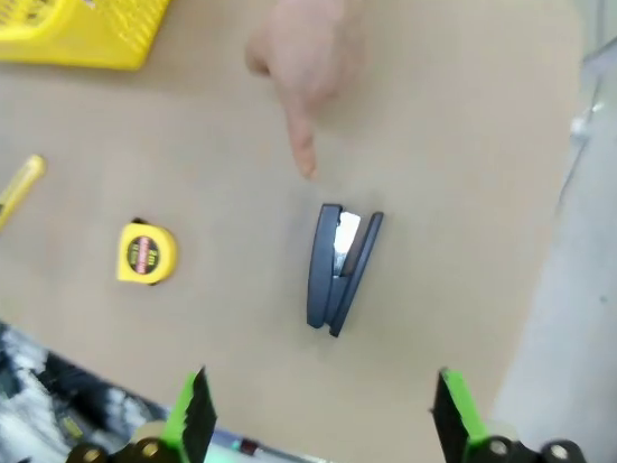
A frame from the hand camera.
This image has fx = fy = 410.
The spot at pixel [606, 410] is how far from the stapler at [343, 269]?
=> 1576 mm.
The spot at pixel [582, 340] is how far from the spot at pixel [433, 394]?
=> 1223 mm.
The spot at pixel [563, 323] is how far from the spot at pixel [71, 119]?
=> 1501 mm.
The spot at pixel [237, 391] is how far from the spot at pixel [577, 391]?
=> 1423 mm.
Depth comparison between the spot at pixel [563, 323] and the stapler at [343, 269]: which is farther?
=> The spot at pixel [563, 323].
